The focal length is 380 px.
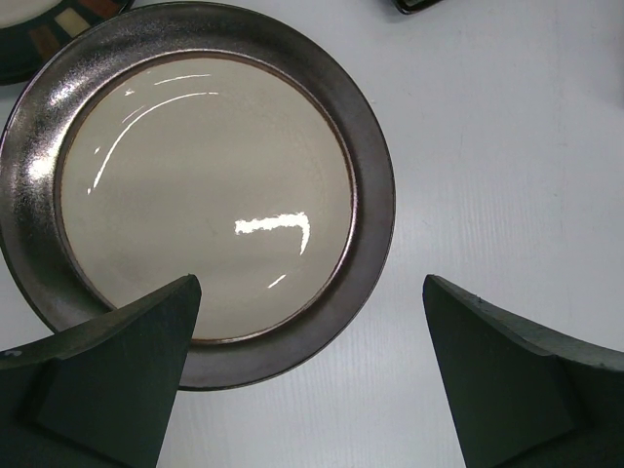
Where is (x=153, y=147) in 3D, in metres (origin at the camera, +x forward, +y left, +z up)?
(0.229, 0.097, 0.056)

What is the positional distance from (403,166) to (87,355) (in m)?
0.253

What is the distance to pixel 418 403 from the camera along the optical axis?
0.980 ft

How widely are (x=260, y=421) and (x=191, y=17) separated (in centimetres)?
26.4

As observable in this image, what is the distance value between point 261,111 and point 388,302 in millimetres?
164

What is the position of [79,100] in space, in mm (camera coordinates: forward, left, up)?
(207, 129, 76)

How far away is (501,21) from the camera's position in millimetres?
304

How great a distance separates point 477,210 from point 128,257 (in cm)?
25.5

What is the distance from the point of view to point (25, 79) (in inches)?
8.12

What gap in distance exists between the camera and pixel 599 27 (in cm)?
32.5

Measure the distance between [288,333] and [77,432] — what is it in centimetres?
16.8

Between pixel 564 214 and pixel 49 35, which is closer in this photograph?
pixel 49 35

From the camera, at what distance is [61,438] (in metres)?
0.070

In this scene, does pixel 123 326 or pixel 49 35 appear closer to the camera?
pixel 123 326

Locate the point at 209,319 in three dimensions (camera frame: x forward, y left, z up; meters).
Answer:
(0.236, 0.065, -0.049)

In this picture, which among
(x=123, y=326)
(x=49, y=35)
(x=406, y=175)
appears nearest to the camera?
(x=123, y=326)

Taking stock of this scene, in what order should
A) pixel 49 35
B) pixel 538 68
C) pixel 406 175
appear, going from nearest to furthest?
pixel 49 35
pixel 406 175
pixel 538 68

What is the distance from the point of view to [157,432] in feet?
0.366

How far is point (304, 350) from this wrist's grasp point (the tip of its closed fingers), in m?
0.101

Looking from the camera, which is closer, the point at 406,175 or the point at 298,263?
the point at 298,263

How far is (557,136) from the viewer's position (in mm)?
319

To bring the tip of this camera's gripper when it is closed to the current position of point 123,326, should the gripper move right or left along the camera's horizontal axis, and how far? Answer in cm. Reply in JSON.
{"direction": "left", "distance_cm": 4.5}

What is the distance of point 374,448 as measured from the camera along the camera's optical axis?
0.959 ft

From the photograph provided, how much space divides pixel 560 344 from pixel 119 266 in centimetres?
22.1

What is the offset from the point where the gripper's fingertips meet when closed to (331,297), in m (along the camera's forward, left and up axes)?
(0.095, -0.012, -0.020)

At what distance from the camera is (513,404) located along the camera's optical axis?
82 mm

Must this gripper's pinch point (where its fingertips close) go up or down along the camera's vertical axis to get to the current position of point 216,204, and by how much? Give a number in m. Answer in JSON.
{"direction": "up", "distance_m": 0.040}
